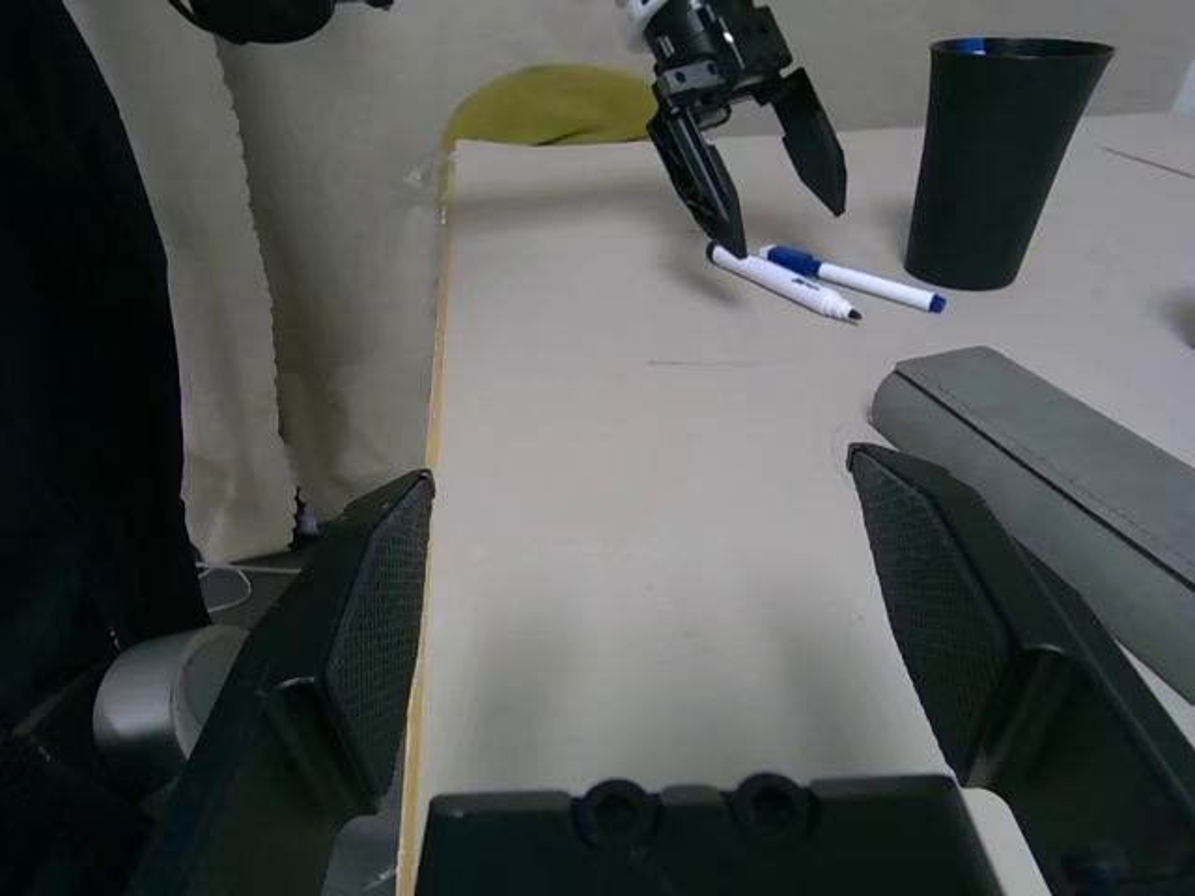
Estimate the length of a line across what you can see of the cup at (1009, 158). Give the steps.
Real span ≈ 13.1 cm
Edges: (993, 289), (1024, 41)
Span in pixels = √((1024 − 993)² + (289 − 41)²) = 250 px
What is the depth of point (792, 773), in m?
0.174
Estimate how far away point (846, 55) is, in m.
1.176
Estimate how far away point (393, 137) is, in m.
1.096
